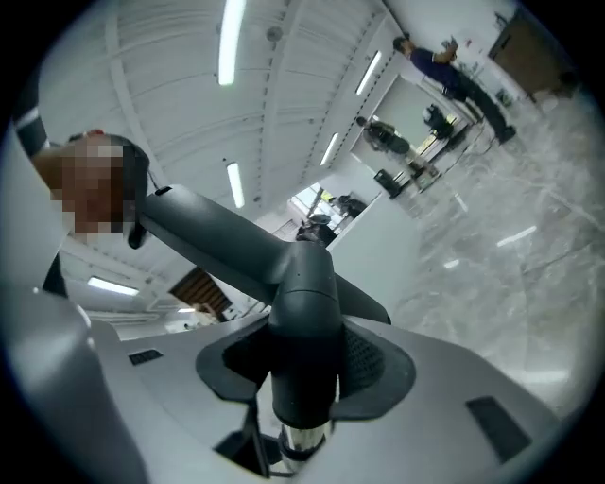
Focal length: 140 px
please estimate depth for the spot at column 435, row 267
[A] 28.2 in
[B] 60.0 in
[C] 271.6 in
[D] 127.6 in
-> A
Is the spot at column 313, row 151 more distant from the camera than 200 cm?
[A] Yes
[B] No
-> A
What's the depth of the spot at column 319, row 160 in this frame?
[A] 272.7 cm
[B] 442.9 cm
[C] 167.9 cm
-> B
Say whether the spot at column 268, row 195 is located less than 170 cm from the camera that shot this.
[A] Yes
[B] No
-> B
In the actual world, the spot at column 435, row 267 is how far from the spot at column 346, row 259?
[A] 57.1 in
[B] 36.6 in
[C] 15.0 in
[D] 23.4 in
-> D
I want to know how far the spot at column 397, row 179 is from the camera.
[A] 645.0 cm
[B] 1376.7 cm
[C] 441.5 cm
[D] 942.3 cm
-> C
